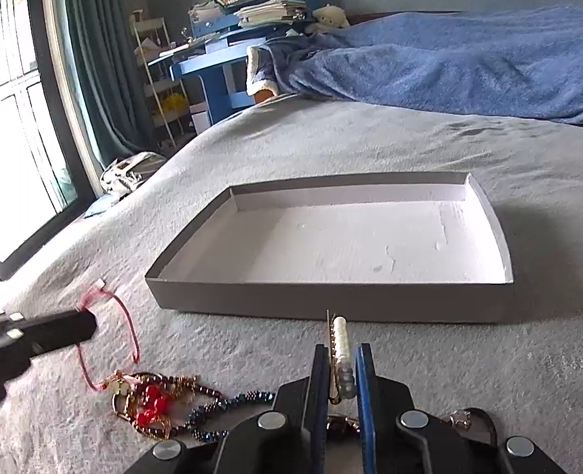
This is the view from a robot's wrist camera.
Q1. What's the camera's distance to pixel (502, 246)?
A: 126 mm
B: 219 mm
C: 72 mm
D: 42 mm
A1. B

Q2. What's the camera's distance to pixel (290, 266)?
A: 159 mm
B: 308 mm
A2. B

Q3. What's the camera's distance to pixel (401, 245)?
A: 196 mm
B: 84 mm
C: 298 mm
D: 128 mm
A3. C

